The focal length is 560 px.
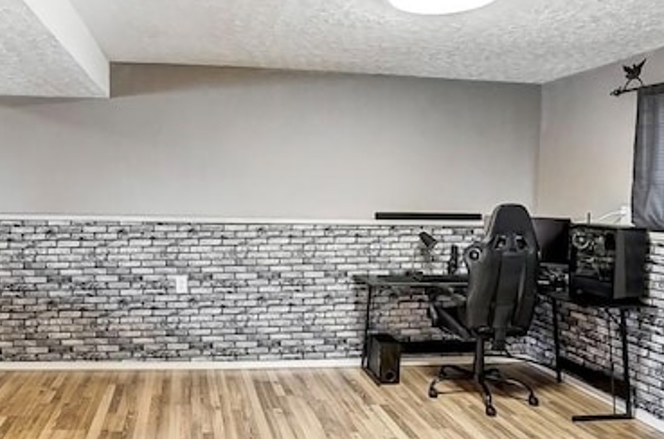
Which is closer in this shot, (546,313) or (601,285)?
(601,285)

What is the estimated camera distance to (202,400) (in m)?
3.73

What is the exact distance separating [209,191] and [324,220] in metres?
0.98

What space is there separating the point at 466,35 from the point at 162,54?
208 cm

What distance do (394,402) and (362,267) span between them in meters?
1.19

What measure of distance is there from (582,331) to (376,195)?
182cm

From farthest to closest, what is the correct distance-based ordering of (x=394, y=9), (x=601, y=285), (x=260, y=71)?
(x=260, y=71) > (x=601, y=285) > (x=394, y=9)

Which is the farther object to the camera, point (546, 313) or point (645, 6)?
point (546, 313)

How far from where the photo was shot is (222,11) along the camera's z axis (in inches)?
118

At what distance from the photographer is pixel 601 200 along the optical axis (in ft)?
14.3

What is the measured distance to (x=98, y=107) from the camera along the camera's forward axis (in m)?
4.20

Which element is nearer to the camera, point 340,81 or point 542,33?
point 542,33

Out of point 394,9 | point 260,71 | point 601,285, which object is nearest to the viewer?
point 394,9

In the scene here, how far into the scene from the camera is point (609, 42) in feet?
12.3

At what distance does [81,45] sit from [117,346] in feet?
7.70

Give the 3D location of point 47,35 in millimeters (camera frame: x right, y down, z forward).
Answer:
(-1368, -889, 2521)

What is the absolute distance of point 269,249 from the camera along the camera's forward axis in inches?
179

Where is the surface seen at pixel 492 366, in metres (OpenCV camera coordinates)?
(1.29, 1.21, 4.88)

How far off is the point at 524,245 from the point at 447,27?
1521 mm

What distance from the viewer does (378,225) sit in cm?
476

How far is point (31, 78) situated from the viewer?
3406 mm

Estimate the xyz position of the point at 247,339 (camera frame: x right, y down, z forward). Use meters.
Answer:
(-0.70, 0.97, 4.51)

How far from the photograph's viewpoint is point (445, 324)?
4079 millimetres
